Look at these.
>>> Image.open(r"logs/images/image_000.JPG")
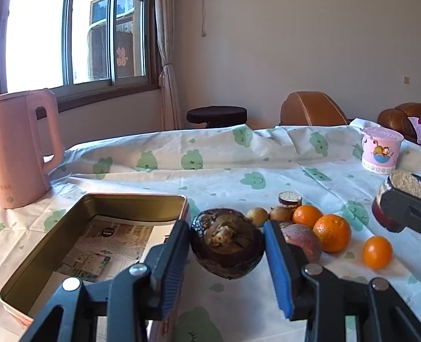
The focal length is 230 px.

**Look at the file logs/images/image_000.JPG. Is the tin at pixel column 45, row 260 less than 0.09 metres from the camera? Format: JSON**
{"answer": false}

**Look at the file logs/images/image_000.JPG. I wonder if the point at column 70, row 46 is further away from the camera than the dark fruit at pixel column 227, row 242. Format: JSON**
{"answer": true}

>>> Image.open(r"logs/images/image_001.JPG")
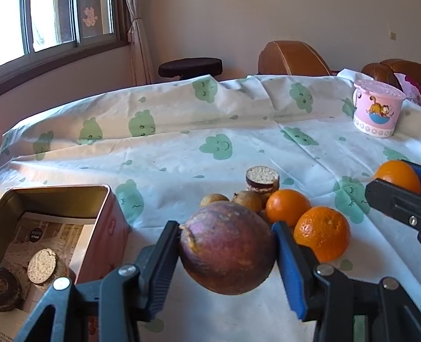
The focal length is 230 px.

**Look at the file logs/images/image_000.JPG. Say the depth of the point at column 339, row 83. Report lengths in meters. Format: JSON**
{"answer_m": 2.145}

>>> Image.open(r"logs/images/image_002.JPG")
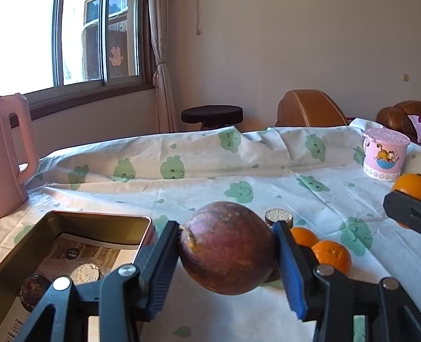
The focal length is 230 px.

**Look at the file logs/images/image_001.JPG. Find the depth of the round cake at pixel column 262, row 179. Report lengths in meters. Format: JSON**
{"answer_m": 0.207}

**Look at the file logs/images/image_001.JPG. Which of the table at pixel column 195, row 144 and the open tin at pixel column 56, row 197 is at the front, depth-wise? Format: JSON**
{"answer": "open tin"}

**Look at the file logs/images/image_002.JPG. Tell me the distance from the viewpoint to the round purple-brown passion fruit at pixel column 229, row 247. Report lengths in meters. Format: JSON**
{"answer_m": 0.091}

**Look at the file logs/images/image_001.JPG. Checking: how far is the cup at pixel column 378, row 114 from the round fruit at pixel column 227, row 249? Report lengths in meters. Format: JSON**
{"answer_m": 0.368}

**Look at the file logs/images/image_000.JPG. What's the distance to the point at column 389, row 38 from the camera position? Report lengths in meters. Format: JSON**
{"answer_m": 1.747}

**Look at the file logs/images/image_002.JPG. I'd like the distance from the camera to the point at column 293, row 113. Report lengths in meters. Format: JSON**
{"answer_m": 1.469}

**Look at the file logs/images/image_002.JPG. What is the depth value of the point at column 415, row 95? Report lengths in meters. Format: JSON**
{"answer_m": 1.873}

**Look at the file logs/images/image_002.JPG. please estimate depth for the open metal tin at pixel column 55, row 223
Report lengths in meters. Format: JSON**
{"answer_m": 0.239}

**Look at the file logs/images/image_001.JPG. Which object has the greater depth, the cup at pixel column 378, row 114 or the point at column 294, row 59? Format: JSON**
{"answer": "point at column 294, row 59"}

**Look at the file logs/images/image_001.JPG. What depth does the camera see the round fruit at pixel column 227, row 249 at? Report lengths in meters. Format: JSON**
{"answer_m": 0.090}

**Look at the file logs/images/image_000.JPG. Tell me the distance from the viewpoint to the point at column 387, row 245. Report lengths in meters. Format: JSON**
{"answer_m": 0.177}

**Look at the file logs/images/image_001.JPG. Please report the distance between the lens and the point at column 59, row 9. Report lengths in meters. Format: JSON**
{"answer_m": 1.084}

